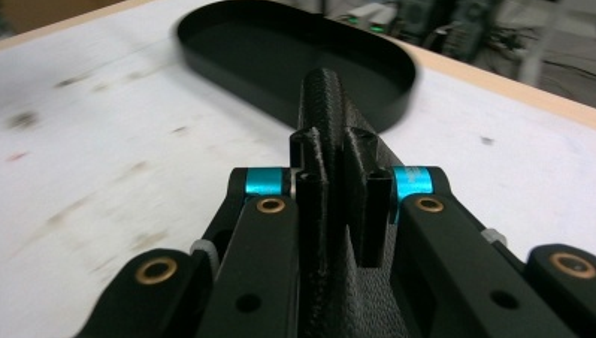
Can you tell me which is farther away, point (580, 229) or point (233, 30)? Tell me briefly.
Farther: point (233, 30)
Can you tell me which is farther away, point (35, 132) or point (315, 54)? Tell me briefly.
Farther: point (315, 54)
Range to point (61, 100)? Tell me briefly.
Around 33.8 cm.
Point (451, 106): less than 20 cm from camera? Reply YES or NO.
NO.
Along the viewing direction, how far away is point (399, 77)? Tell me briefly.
Maybe 33.6 cm.
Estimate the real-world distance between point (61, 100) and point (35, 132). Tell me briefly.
Close to 4.9 cm.
